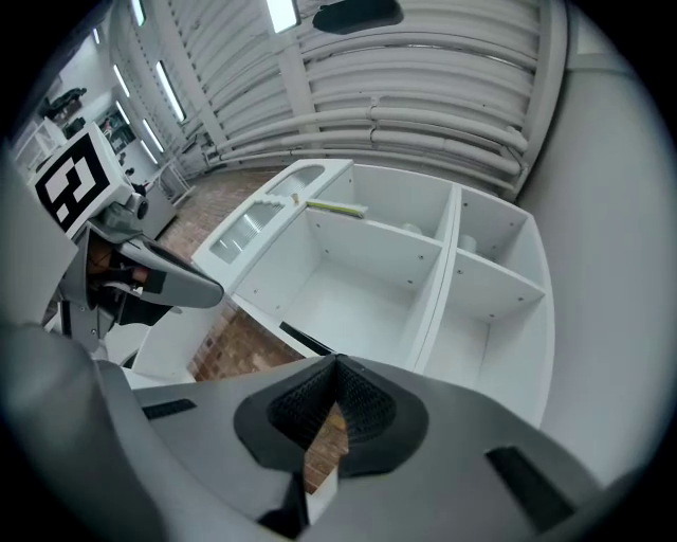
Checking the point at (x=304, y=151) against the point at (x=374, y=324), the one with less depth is the point at (x=374, y=324).
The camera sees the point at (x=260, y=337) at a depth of 59cm.
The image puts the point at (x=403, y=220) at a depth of 66cm.
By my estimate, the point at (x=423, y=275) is 42cm from the camera.
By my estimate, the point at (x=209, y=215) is 128cm from the camera.
